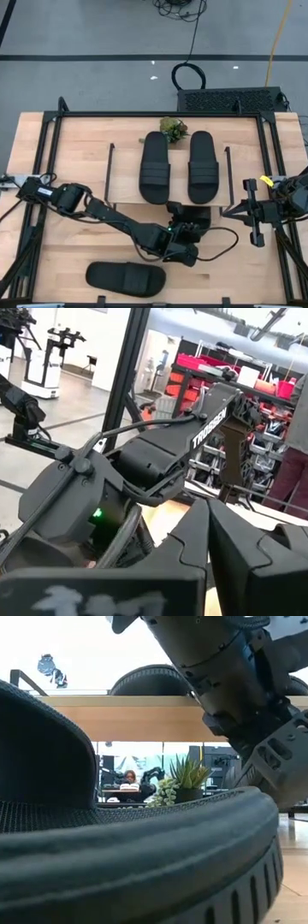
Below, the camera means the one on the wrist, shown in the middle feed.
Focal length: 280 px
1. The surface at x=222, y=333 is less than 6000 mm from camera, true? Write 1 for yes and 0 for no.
1
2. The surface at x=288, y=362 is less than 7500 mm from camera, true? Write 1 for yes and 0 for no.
1
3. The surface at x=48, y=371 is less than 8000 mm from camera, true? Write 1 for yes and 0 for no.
1
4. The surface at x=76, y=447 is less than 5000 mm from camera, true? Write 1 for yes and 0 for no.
1
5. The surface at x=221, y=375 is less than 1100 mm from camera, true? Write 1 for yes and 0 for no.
0
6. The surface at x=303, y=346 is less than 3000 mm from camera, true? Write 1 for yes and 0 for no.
0
